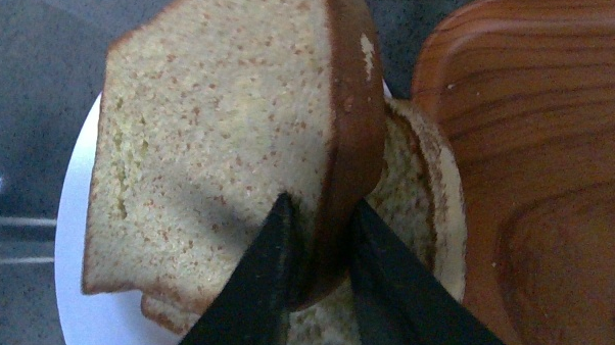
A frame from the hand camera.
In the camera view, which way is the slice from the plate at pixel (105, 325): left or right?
right

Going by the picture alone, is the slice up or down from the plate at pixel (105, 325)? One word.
up

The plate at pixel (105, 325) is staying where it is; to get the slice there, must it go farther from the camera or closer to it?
farther

